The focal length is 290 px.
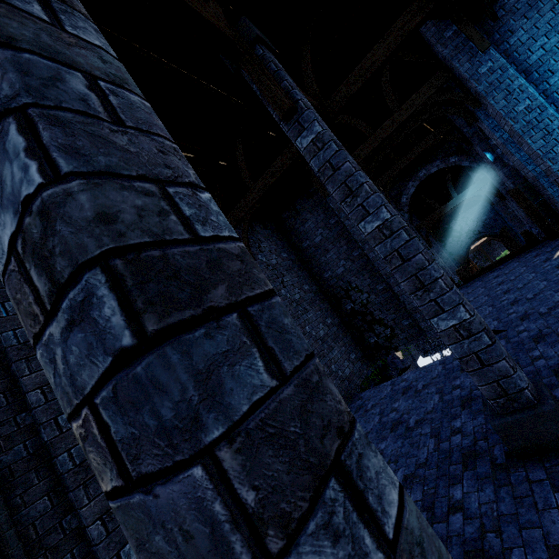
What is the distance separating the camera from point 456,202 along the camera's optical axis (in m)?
17.1

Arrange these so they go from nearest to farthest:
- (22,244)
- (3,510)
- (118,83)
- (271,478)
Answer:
(271,478) → (22,244) → (118,83) → (3,510)

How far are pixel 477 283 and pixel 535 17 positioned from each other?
923cm

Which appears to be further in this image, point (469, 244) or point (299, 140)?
point (469, 244)

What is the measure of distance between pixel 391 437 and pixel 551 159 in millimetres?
8289

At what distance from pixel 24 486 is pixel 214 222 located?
5074 mm

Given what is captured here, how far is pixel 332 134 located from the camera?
4391mm

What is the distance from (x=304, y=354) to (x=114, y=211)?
0.57 meters

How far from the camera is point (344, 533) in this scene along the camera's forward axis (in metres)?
0.56

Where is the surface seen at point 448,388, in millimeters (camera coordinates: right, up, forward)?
(3596, -2325, 6235)

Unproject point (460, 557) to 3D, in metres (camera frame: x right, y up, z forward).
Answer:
(1.85, -2.84, 2.99)

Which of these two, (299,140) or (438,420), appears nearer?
(299,140)

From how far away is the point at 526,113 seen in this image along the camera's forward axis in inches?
310

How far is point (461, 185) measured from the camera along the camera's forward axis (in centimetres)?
2425

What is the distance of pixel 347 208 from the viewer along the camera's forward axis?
4.25m

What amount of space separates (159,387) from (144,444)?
118 mm

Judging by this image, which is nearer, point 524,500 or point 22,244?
point 22,244

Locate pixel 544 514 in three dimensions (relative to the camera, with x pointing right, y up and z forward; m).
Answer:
(2.61, -2.32, 2.90)

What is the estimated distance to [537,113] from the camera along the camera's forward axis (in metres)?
7.75

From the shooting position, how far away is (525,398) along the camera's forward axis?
3.55 m

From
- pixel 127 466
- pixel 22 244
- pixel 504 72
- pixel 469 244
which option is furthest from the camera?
pixel 469 244

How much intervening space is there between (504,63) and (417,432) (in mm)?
9701

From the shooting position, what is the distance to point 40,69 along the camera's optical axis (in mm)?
711
